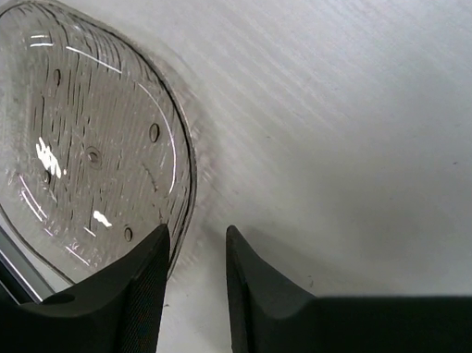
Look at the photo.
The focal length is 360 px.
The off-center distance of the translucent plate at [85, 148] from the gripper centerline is 6.1 centimetres left.
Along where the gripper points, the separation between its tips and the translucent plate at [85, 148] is 5.7 centimetres.
